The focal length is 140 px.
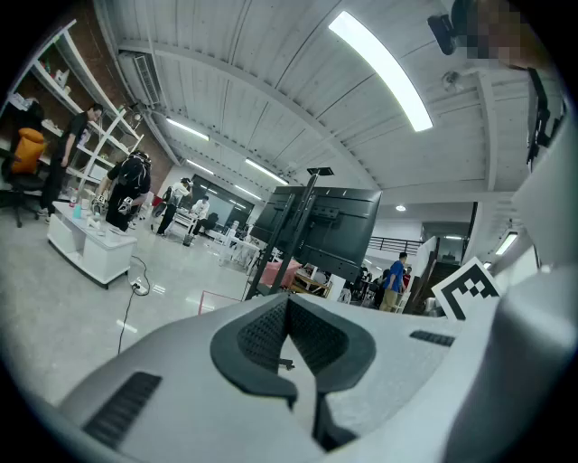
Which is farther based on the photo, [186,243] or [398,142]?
[186,243]

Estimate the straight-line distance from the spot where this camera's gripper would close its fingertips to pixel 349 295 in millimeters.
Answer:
3391

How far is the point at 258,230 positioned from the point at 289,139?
6.509 ft

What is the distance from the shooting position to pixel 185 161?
412.0 centimetres

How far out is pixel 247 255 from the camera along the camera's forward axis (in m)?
4.024

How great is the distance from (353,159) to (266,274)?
2.627 metres

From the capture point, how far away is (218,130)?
8.692 feet

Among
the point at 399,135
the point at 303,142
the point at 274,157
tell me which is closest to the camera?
the point at 399,135

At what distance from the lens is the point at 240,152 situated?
10.075 ft

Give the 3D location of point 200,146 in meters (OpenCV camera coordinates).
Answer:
(-2.902, -2.716, 3.650)

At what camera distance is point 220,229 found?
466.5cm

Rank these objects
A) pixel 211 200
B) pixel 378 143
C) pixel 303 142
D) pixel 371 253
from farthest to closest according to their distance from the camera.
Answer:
pixel 211 200 → pixel 371 253 → pixel 303 142 → pixel 378 143

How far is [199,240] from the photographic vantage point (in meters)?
4.461

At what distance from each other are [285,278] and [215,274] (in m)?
1.404

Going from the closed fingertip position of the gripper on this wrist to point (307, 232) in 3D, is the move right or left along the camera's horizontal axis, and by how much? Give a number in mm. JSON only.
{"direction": "right", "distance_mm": 148}

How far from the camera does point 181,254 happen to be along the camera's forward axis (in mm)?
2494

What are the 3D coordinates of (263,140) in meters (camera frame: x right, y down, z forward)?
(-0.534, -1.909, 2.619)

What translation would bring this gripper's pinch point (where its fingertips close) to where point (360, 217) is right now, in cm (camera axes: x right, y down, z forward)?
(51.6, -13.8, 80.6)

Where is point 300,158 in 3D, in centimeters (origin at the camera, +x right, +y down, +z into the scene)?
(25.8, -149.7, 270.4)

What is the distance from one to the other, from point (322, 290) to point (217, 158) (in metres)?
5.127

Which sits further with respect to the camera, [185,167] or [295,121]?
[185,167]

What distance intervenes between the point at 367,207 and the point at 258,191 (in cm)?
461.2

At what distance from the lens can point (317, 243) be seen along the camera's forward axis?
3.330ft

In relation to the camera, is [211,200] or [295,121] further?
[211,200]

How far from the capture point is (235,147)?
299.2 centimetres

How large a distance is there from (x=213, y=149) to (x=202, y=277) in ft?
12.322

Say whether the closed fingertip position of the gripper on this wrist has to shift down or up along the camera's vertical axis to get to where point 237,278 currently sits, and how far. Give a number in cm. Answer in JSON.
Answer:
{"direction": "down", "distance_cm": 105.0}
